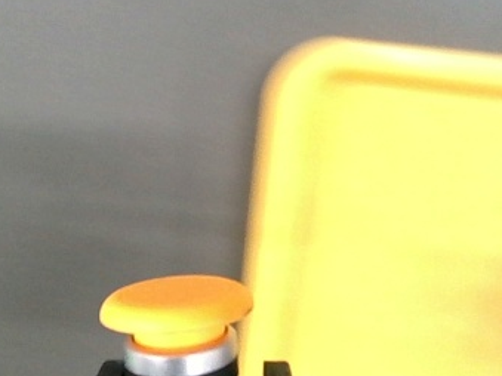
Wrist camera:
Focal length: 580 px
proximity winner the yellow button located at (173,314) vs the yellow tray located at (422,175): yellow button
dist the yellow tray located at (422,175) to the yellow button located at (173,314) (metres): 0.249
